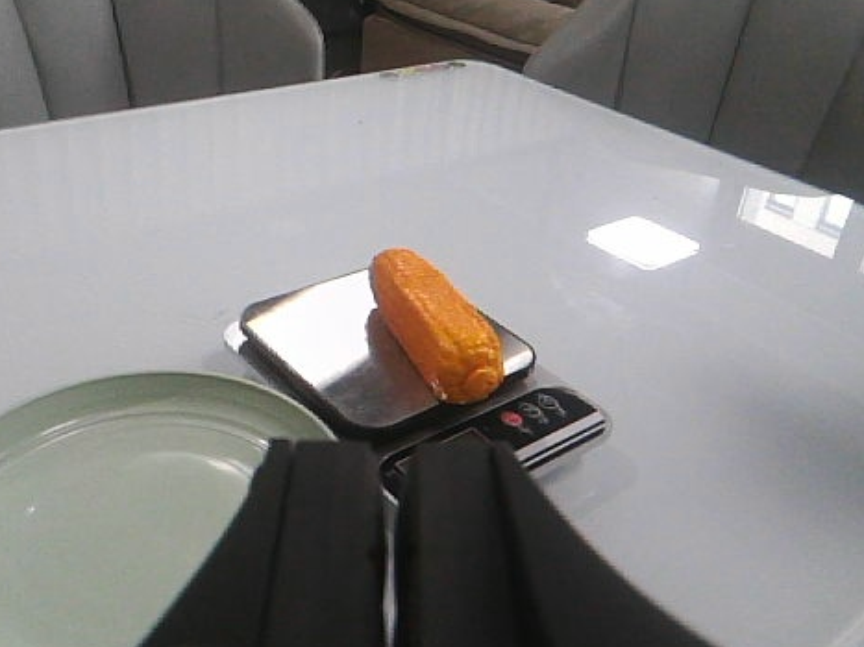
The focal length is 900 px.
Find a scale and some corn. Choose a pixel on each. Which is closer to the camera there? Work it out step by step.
Scale: pixel (317, 341), depth ≈ 52.8 cm
Corn: pixel (441, 331), depth ≈ 47.5 cm
Depths: 47.5 < 52.8
Closer: corn
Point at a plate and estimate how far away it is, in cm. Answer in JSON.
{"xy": [58, 531], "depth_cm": 42.8}
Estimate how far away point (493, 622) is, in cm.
8.1
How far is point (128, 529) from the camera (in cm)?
43.4
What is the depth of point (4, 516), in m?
0.430
